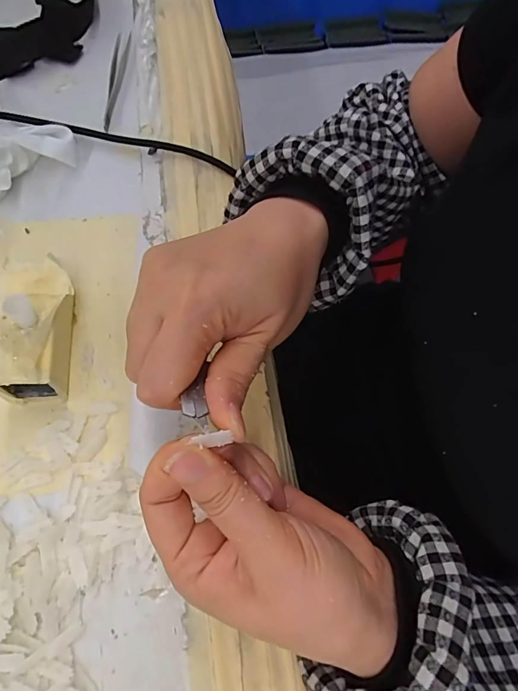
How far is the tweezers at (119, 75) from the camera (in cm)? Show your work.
Edges: (128, 33), (108, 131)
Real span across the line of sight ≈ 8.7 cm
Apparent span = √((128 − 108)² + (131 − 33)²) = 100 px
Focal length ≈ 420 px
Distance = focal length × real span / apparent span = 420 × 8.7 / 100 = 36.5 cm
